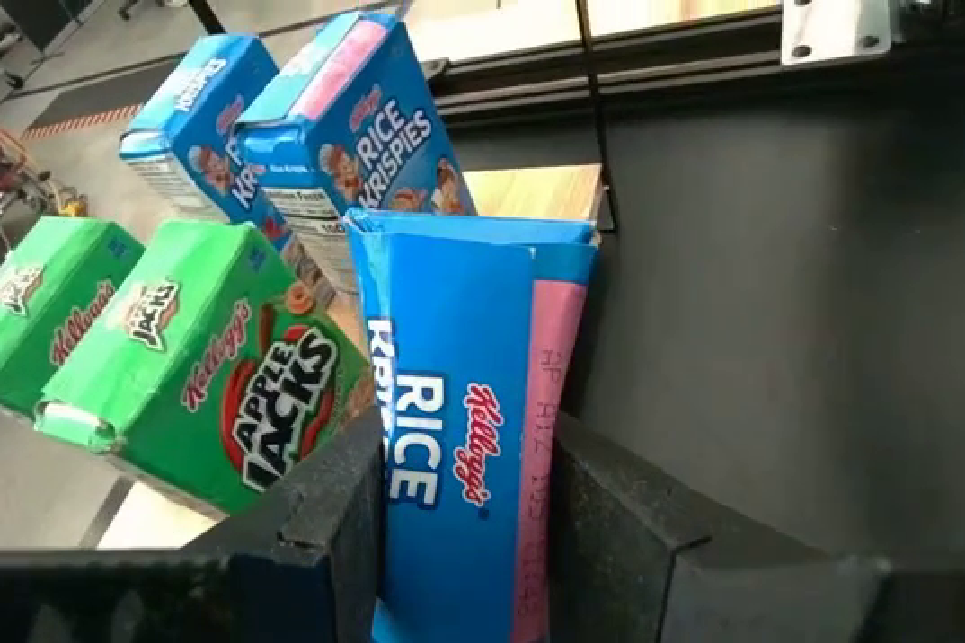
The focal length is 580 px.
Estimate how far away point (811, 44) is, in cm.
33.1
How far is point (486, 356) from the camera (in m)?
0.082
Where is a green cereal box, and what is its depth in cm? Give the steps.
Location: (212, 379)
Opposite edges: (147, 480), (294, 274)
Span in the image = √((294 − 147)² + (480 − 274)²) = 253 px
Physical span ≈ 7.5 cm
Distance = focal length × physical span ÷ span in the image = 580 × 7.5 ÷ 253 = 17.2 cm
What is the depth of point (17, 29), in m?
4.697
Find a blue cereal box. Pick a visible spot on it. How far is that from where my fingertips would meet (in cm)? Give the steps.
Where the fingertips would meet: at (461, 430), depth ≈ 11.0 cm
Blue cereal box: at (344, 137), depth ≈ 20.8 cm
Ahead = object depth − fingertip depth = 20.8 − 11.0 = 9.8 cm
Right of the fingertips ≈ -3.3 cm
Down from the fingertips ≈ -8.8 cm
Distance = √(ahead² + right² + down²) = √(9.8² + (-3.3)² + (-8.8)²) = 13.6 cm
